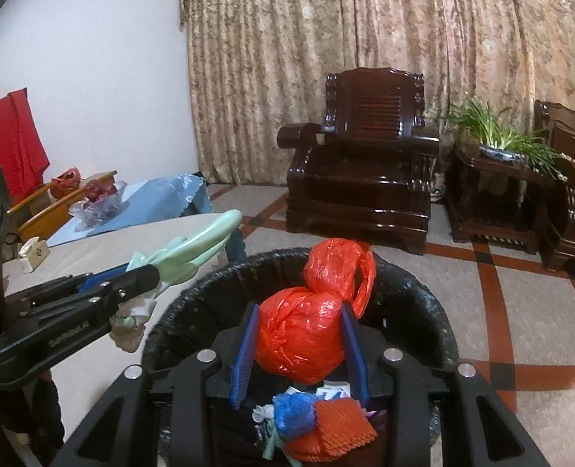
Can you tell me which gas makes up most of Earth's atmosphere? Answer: Nitrogen makes up most of Earth's atmosphere.
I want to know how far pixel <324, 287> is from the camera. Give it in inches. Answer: 5 inches
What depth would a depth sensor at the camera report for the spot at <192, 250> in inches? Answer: 7 inches
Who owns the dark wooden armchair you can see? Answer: I can't tell who owns the armchair from the photo.
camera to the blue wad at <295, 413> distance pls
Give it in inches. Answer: 12 inches
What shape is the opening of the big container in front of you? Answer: The opening is round.
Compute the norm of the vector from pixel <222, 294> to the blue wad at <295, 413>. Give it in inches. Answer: 8 inches
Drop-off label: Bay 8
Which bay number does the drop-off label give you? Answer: The label gives bay 8.
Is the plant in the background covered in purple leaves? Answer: No, its leaves are green.
